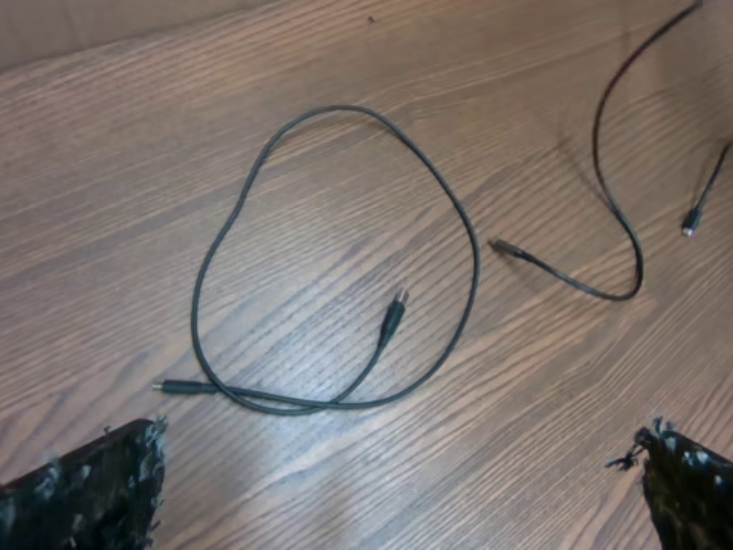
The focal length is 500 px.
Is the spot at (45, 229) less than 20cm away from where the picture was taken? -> Nope
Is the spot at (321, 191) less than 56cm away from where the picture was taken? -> Yep
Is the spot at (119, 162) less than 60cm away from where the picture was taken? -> Yep
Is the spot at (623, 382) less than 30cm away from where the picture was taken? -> Nope
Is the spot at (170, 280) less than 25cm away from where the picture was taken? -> Nope
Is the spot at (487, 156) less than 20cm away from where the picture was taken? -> Nope
